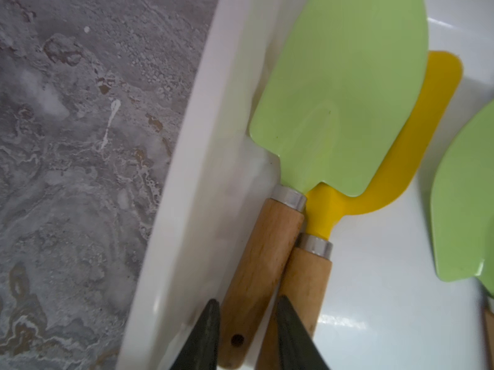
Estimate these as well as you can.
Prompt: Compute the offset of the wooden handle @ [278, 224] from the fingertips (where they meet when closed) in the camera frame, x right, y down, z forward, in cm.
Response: 1.5, -3.5, 0.4

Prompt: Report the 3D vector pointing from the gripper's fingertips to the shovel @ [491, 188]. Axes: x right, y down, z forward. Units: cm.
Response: 12.6, -5.1, 1.2

